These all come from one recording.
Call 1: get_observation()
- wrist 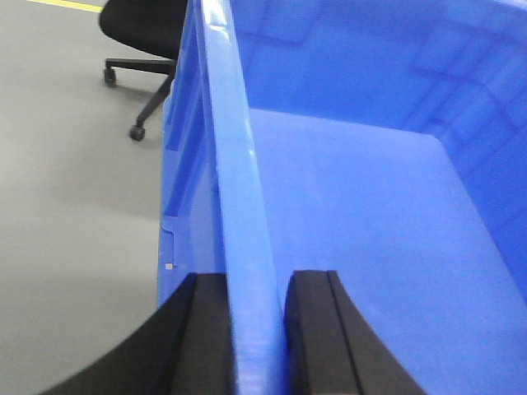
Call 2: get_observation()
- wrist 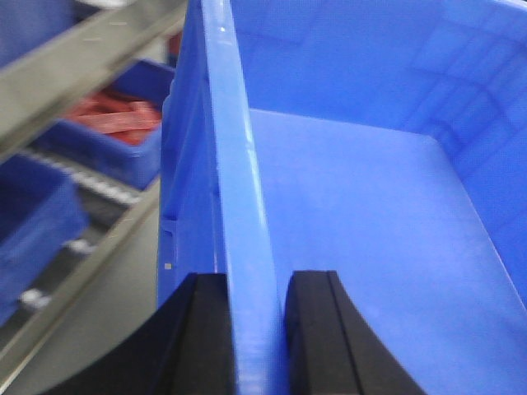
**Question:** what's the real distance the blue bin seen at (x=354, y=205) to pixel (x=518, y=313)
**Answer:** 16.9 cm

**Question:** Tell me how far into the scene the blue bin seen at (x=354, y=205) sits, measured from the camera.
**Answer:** 37.2 cm

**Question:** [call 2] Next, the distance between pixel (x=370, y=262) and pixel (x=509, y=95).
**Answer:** 20.3 cm

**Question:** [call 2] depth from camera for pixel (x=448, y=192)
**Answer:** 41.7 cm

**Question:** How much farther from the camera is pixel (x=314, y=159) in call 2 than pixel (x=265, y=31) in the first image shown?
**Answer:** 7.5 cm

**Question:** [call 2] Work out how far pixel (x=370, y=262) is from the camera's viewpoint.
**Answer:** 34.4 cm

